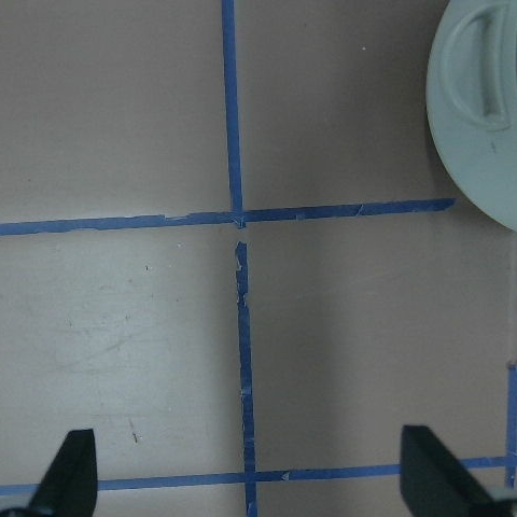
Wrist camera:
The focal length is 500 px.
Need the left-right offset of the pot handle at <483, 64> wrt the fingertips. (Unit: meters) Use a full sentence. The left/right displacement of the pot handle at <483, 64> relative to the tool tip is 0.17 meters to the right.
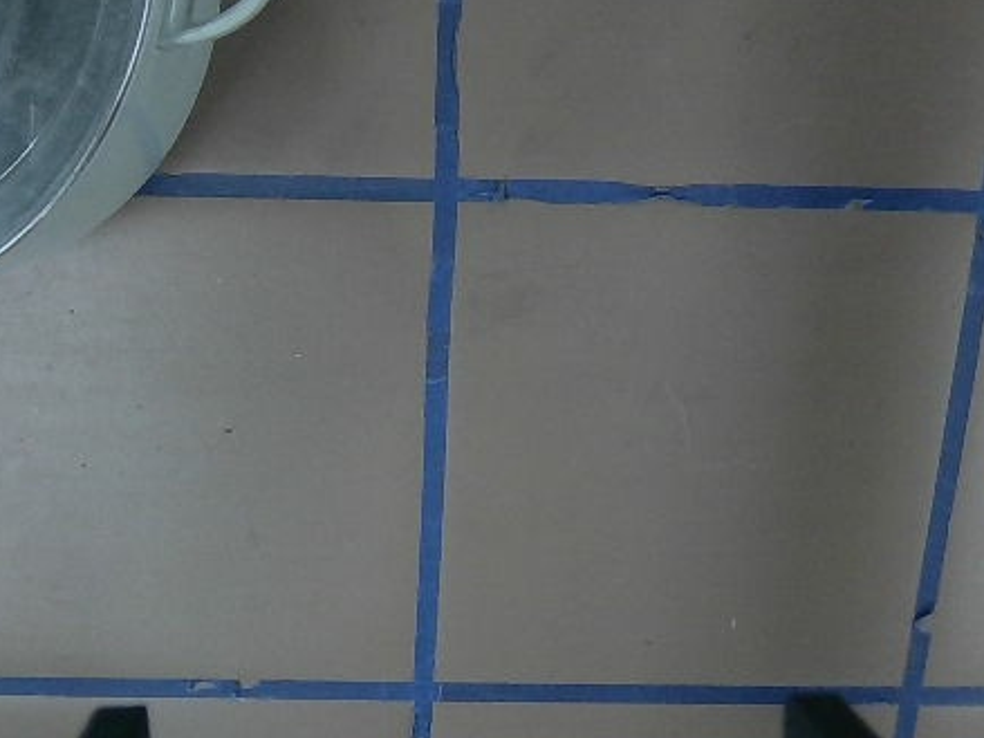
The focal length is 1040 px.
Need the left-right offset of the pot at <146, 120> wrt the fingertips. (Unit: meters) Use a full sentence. The left/right displacement of the pot at <146, 120> relative to the tool tip is 0.09 meters to the left.
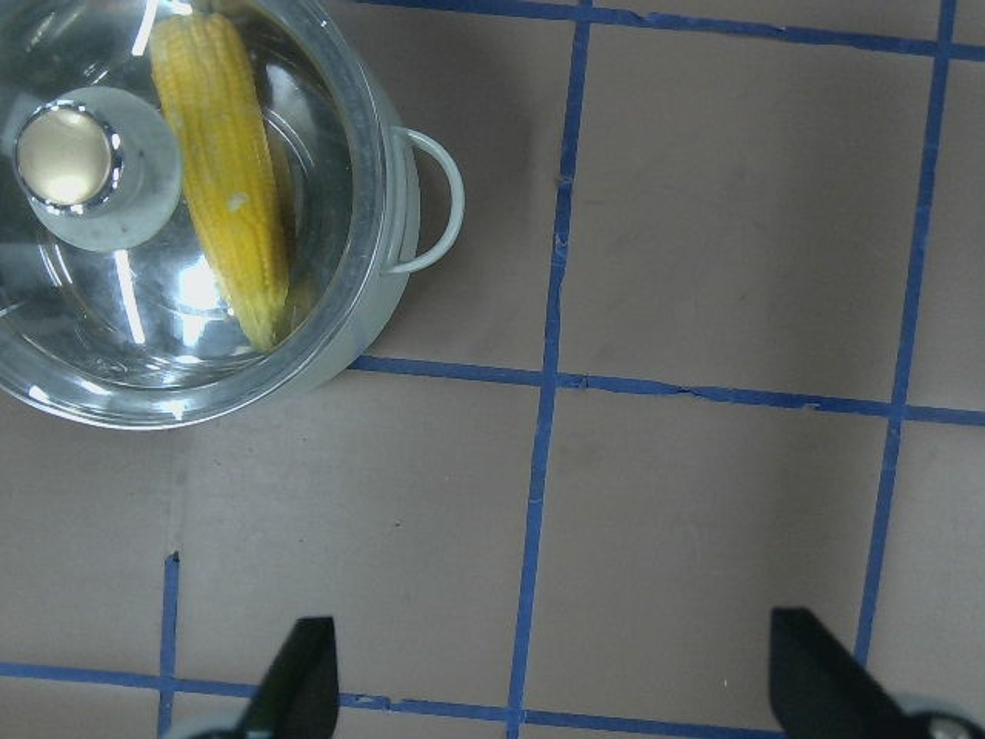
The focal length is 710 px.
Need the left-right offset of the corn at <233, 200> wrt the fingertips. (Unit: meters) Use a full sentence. The left/right displacement of the corn at <233, 200> relative to the tool tip is 0.15 meters to the left.
